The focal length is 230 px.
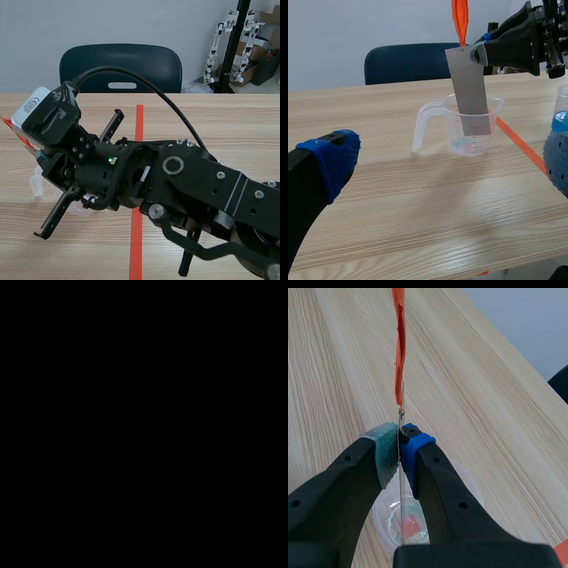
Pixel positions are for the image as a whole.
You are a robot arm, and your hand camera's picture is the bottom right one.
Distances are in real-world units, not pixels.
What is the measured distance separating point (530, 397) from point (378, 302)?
37.8 centimetres

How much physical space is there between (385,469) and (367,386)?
0.857ft

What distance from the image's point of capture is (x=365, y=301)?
19.02 inches

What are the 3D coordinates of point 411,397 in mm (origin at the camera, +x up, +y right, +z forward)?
(47, -26, 360)

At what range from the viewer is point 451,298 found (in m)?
0.595

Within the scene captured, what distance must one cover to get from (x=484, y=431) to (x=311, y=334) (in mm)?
335

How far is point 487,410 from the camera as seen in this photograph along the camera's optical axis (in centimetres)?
39.0

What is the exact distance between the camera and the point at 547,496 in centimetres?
32.3

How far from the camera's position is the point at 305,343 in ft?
1.204

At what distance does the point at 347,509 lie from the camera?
3.18 inches

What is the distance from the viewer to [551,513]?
31.0 centimetres

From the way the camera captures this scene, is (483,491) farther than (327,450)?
Yes

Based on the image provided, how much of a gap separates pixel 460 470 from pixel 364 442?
0.228 metres

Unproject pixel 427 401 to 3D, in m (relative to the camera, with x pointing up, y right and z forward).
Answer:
(0.041, -0.001, 0.365)

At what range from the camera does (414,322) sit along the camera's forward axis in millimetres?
486

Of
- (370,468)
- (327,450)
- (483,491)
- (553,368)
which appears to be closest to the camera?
(370,468)

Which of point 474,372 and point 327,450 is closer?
point 327,450
